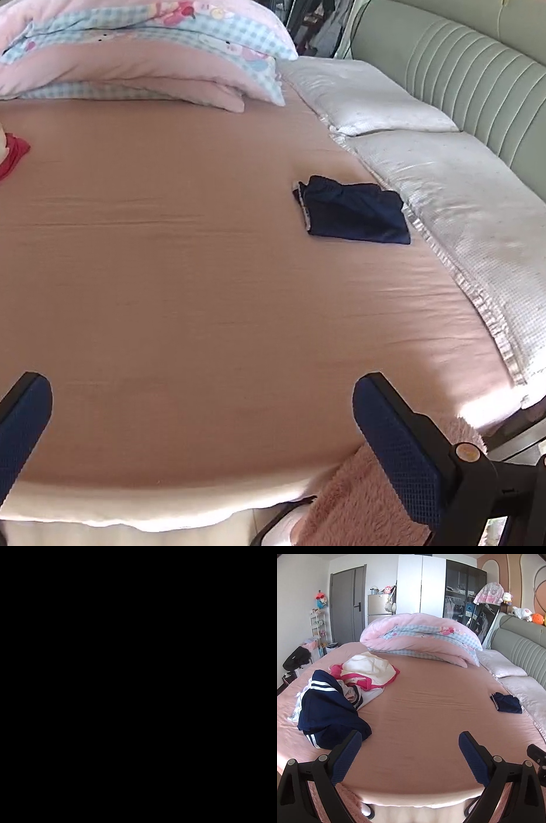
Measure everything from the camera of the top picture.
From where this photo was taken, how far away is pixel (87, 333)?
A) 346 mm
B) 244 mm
A) 346 mm
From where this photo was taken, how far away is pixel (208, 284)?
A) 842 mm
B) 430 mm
B) 430 mm
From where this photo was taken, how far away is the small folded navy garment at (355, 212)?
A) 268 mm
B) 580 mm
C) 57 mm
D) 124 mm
B) 580 mm
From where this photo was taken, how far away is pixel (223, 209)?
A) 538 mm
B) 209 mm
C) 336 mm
A) 538 mm
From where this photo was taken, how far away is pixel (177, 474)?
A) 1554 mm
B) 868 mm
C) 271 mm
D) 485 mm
C) 271 mm
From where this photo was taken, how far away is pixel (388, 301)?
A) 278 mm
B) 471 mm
B) 471 mm
